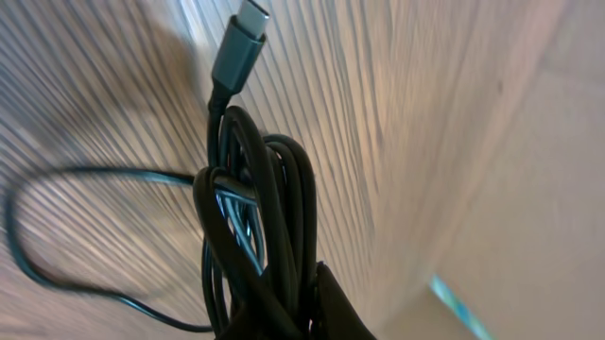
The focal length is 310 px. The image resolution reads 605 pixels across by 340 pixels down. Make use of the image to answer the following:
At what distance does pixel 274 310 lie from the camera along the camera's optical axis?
65 millimetres

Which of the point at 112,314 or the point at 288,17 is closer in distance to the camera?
the point at 288,17

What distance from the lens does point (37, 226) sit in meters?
0.151

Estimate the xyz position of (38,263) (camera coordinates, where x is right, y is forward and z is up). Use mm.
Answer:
(-143, 164, -50)

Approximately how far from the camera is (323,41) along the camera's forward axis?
178 millimetres

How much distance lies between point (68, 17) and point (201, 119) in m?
0.069

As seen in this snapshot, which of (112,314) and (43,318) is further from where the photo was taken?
(112,314)

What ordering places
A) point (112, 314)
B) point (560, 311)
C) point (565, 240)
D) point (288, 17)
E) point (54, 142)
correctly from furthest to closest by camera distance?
point (560, 311) > point (565, 240) > point (112, 314) > point (288, 17) > point (54, 142)

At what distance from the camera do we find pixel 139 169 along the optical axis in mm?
163

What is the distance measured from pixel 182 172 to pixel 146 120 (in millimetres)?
40

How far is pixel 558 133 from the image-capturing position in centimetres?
39.7

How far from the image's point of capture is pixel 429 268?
75.7 cm

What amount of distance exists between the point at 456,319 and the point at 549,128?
66.0cm

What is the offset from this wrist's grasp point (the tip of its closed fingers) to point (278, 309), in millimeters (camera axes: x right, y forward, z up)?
(-4, -29, 4)

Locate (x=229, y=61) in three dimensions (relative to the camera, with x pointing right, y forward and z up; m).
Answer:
(-0.032, 0.133, 0.047)

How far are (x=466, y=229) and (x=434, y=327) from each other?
0.368m

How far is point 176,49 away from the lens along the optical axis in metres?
0.137

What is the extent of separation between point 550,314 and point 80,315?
74.4 centimetres

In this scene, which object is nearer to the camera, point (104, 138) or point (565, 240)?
point (104, 138)

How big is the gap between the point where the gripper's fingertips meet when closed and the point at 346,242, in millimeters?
287

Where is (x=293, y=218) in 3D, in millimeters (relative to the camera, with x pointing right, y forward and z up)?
(-3, 89, -14)

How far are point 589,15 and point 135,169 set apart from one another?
44.0 centimetres

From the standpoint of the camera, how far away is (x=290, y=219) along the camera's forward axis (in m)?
0.089

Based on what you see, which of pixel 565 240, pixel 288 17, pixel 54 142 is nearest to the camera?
pixel 54 142

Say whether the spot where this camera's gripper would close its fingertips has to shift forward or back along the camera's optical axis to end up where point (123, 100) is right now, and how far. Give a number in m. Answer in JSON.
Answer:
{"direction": "forward", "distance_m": 0.043}

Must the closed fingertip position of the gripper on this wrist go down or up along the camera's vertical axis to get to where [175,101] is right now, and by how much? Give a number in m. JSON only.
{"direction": "up", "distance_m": 0.068}

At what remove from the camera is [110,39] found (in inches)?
4.78
